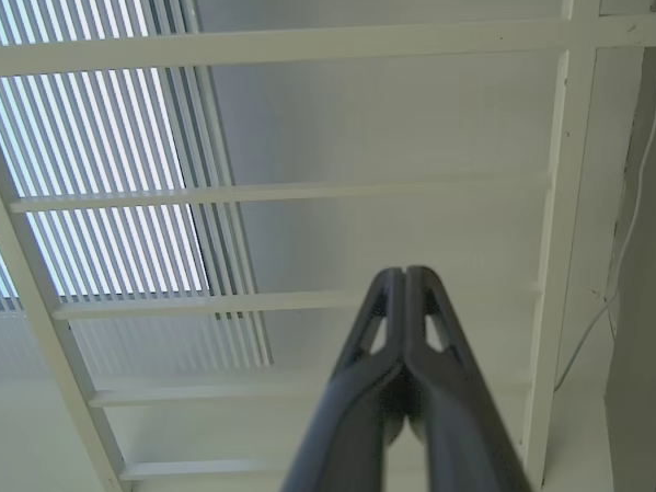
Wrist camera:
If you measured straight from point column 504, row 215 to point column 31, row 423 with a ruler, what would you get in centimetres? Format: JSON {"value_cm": 103.6}
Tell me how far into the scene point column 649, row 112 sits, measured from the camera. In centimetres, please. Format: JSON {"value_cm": 71.2}
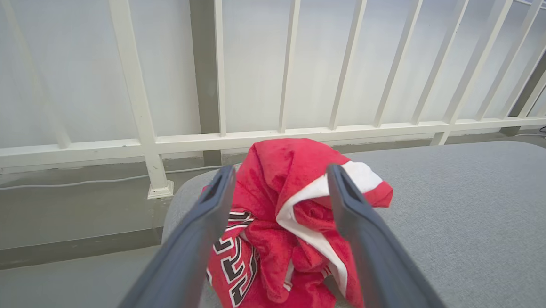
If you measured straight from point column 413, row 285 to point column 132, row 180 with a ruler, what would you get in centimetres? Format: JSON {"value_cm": 80.3}
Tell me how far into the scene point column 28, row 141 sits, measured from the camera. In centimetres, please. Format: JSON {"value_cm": 57.7}
